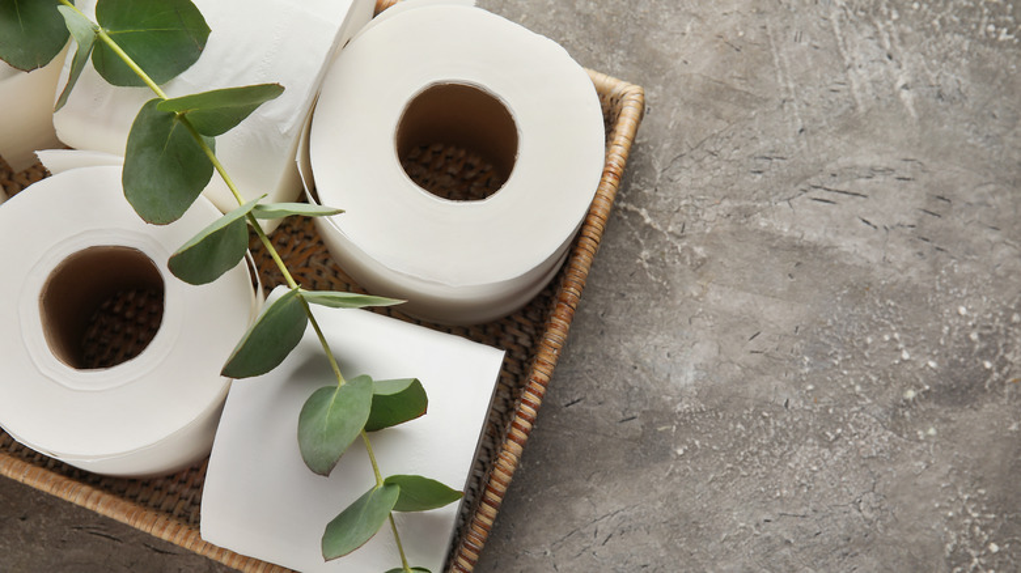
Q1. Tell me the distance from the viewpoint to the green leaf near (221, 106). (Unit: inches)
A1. 13.5 in

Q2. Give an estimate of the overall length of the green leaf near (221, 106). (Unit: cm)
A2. 3.8 cm

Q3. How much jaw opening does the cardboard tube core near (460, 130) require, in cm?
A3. 4.5 cm

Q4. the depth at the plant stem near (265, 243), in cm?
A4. 37.4 cm

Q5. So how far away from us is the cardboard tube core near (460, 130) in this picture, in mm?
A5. 455 mm

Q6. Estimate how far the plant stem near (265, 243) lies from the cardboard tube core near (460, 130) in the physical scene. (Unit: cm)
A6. 11.3 cm

